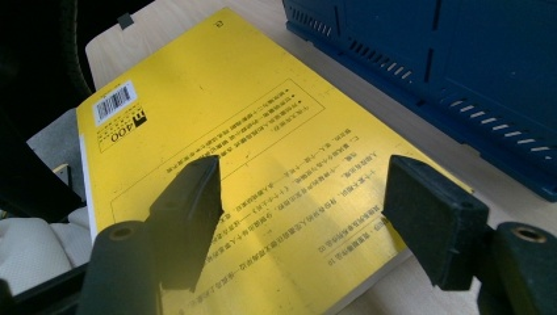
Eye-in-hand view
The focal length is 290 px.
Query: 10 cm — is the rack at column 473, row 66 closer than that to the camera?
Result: no
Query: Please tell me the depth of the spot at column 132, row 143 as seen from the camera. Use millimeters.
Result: 177 mm
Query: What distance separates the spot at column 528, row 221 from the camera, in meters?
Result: 0.138 m
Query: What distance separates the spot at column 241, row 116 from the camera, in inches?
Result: 6.4 in
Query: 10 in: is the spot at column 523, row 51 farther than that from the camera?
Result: no
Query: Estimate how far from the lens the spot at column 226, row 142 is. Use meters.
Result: 0.156 m
